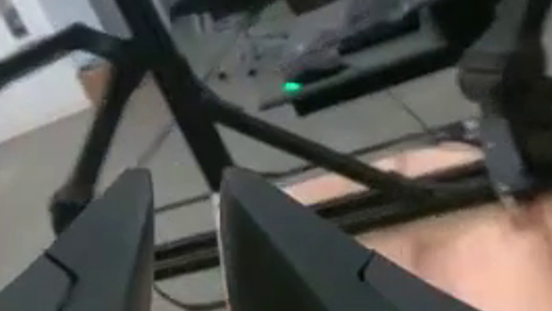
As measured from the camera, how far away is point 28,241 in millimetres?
3452

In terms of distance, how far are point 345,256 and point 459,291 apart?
2.265 ft

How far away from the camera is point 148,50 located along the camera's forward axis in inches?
32.03

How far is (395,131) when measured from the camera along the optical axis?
1.144 meters

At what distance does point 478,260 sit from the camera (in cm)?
77.2

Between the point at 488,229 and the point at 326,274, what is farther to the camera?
the point at 488,229

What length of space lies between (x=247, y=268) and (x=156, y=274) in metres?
0.926

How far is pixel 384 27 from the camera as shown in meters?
1.305

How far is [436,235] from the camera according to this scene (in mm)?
841

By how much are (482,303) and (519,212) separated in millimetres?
150

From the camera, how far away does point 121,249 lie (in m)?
0.077

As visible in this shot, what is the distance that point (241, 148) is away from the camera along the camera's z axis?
37.28 inches

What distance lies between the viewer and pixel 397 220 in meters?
0.890

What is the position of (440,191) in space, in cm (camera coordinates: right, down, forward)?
(19.0, 4.0, 87.7)

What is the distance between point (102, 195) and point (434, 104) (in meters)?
1.116

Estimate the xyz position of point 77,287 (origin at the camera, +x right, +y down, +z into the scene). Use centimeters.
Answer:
(-2.0, 1.3, 6.6)

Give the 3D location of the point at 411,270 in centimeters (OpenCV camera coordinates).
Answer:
(14.0, 12.2, 79.7)

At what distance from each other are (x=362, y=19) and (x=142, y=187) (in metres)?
1.308

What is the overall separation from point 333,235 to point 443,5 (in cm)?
120.8
